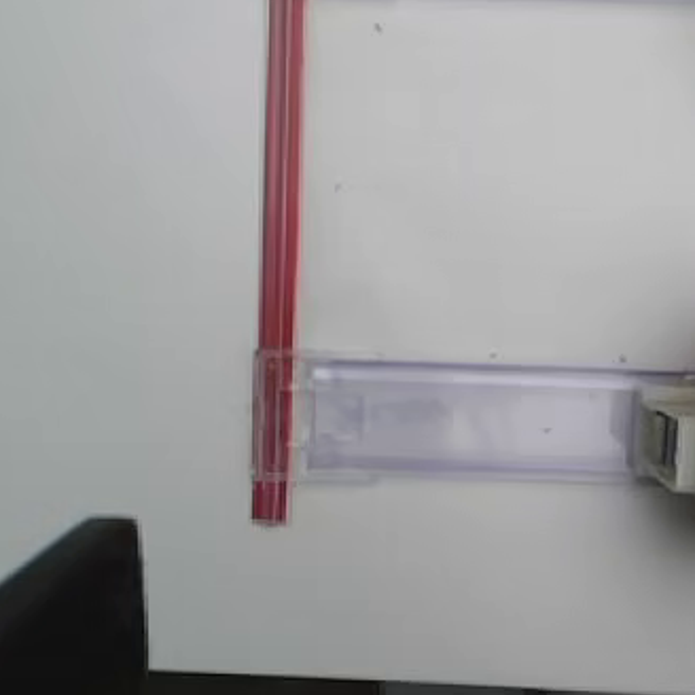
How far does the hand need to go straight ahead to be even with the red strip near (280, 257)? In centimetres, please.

19.1 cm

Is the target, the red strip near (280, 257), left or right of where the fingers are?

left

